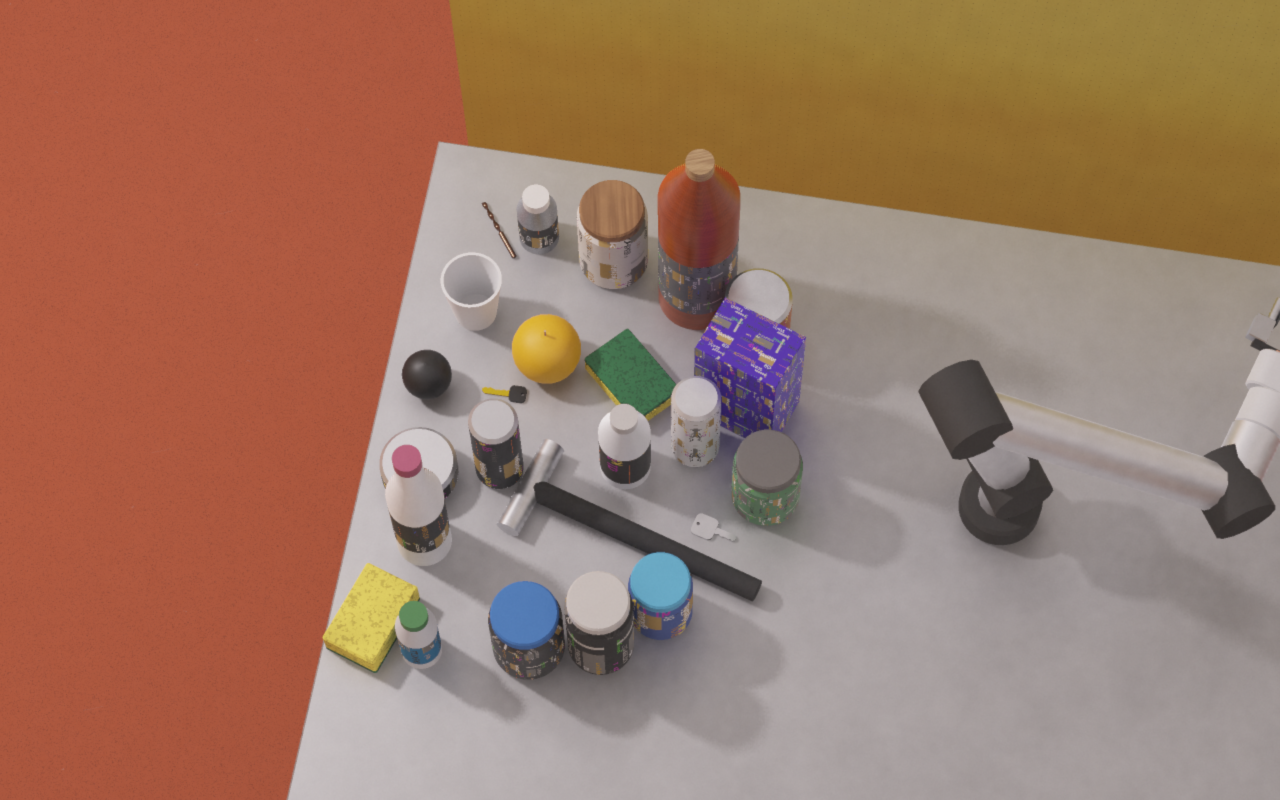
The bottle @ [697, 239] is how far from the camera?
About 2.94 meters
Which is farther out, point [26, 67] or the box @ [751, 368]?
Point [26, 67]
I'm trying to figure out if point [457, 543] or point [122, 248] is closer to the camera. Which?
Point [457, 543]
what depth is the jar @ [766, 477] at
About 2.95 meters
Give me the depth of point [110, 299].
About 3.93 meters
